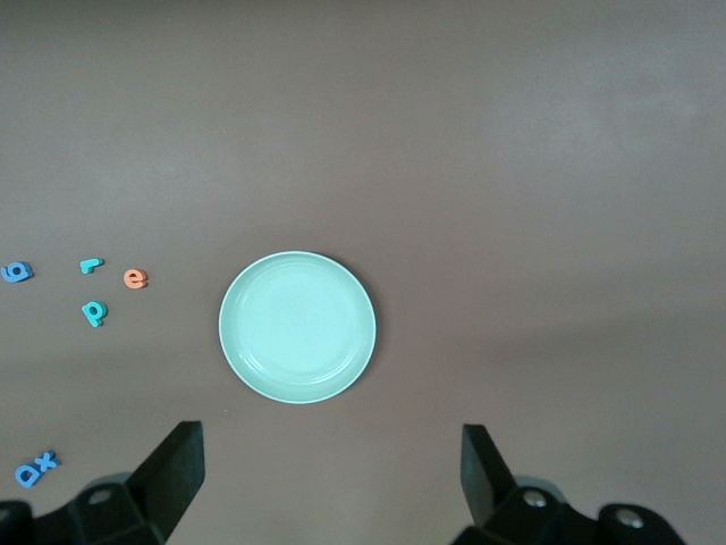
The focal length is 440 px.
Find the distance between the plate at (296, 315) and the camera.
A) 0.14 meters
B) 0.22 meters
C) 0.57 meters
D) 0.35 meters
Answer:
C
Exercise: find the lateral displacement from the fingertips to the plate.
A) left by 0.08 meters
B) right by 0.08 meters
Answer:
A
